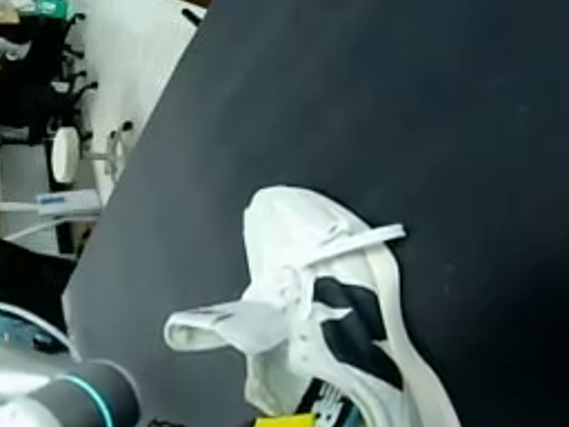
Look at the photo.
foreground pick, the spot at pixel 503,27 vs the spot at pixel 61,61: The spot at pixel 503,27.
distance from the spot at pixel 438,196 to the spot at pixel 14,205: 320.2 centimeters.
dist the spot at pixel 61,41 to the spot at pixel 61,61: 20.2 centimeters.
the spot at pixel 61,41 camera depth: 353.0 centimeters.
camera-nearest of the spot at pixel 438,196 and the spot at pixel 274,110: The spot at pixel 438,196.
